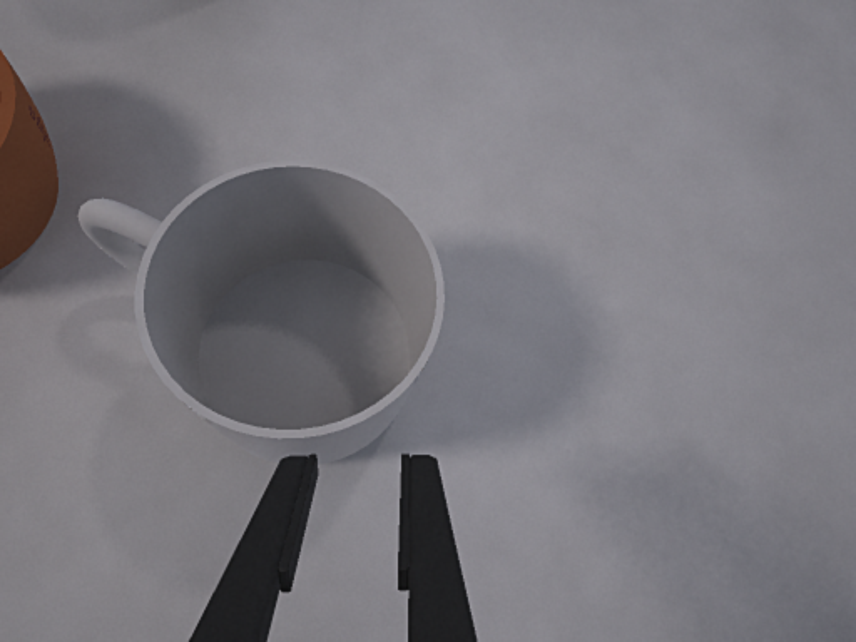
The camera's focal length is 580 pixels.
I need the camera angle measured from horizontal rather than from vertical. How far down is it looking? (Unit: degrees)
68
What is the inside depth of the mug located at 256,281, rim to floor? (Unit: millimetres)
67
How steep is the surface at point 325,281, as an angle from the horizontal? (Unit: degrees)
0
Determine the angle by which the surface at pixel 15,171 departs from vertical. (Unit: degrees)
2
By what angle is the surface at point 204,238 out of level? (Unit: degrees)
90
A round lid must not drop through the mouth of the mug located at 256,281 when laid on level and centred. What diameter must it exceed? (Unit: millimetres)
88
